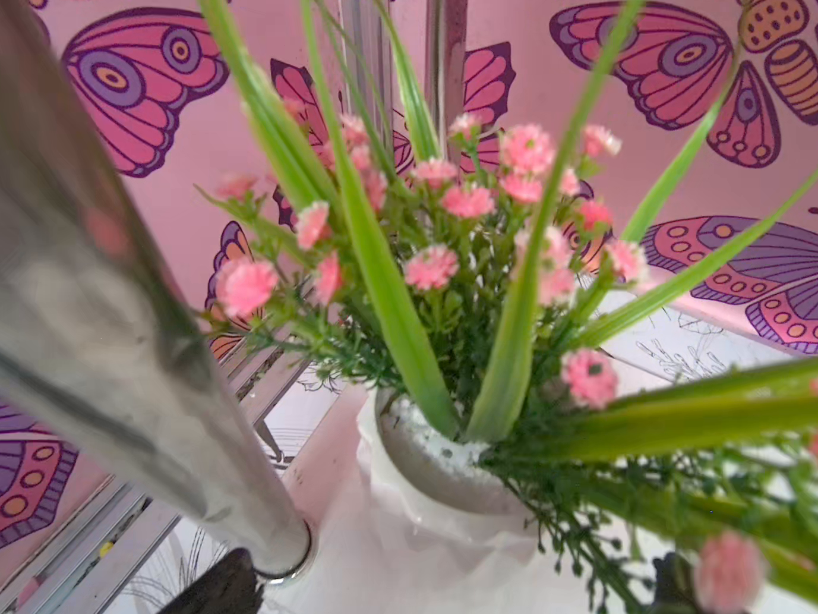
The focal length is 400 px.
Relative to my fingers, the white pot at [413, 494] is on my left.
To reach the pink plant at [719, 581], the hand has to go right.
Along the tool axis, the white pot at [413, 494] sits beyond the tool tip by 2.8 cm.
